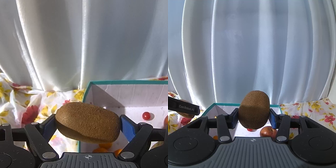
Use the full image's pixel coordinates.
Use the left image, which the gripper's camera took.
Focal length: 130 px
Query: Find the true width of the kiwi at (87, 123). Answer in centimetres. Return JSON.
Result: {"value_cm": 3.9}
Query: Find which of the kiwi at (87, 123) and the teal-rimmed box at (141, 82) lies farther from the camera. Return JSON.
Result: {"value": "teal-rimmed box"}
Query: Need the kiwi at (87, 123)'s length. Answer in centimetres. Return JSON.
Result: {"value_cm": 6.8}
